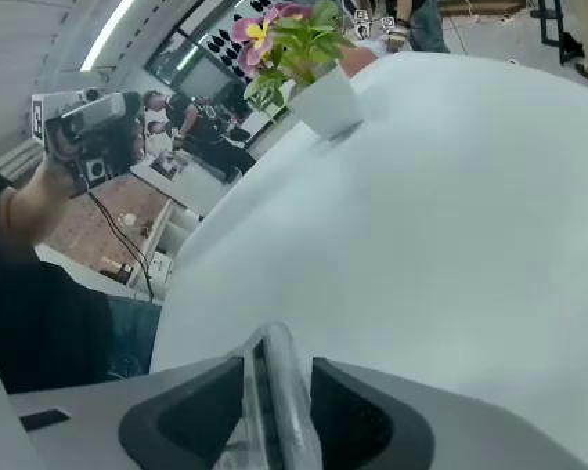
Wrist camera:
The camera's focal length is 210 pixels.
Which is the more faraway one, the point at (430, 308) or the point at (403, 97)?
The point at (403, 97)
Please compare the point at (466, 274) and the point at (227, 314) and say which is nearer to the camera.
The point at (466, 274)
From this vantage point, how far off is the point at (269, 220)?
Approximately 24.7 cm
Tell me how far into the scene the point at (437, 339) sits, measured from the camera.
Approximately 8.4 cm
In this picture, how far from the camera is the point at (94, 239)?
Approximately 169.0 cm
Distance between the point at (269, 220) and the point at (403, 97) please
Approximately 21.2 cm
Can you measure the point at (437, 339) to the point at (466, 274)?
Approximately 3.7 cm
